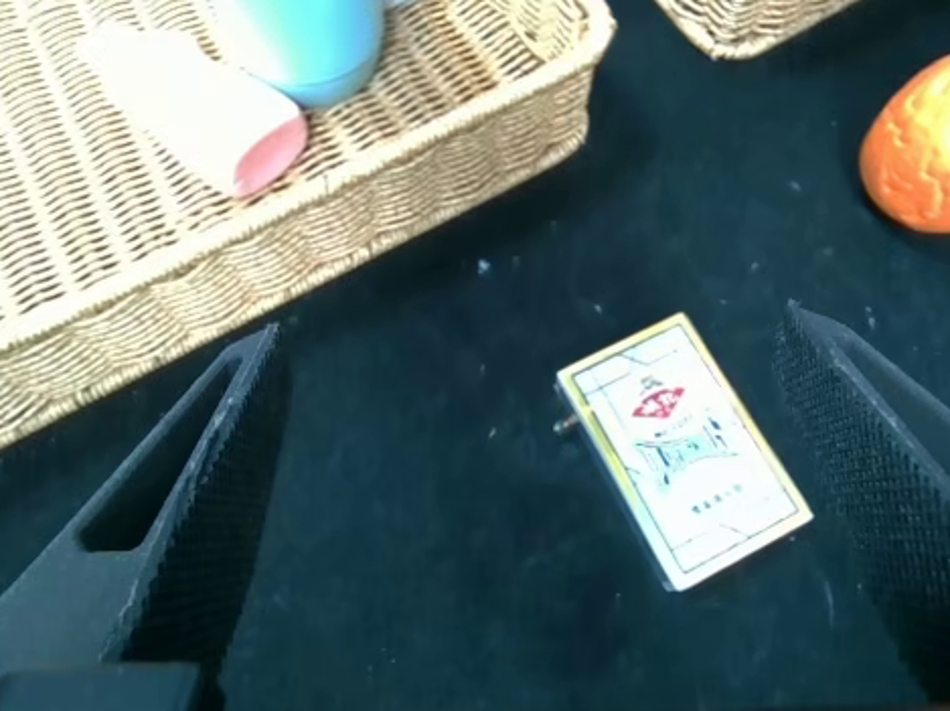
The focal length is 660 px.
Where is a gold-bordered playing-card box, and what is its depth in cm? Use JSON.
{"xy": [709, 495], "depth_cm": 25.4}
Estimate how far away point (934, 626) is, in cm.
8.7
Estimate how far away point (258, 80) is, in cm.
30.6
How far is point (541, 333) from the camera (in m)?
0.30
